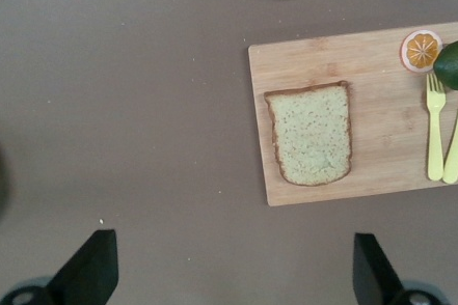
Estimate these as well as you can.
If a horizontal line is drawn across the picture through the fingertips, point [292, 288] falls below it.
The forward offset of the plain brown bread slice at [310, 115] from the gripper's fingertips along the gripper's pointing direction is 398 millimeters.
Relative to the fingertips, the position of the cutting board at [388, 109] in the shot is higher.
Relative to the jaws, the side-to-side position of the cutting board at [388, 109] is 188 millimeters to the right.
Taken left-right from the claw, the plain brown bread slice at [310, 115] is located 77 millimeters to the right.
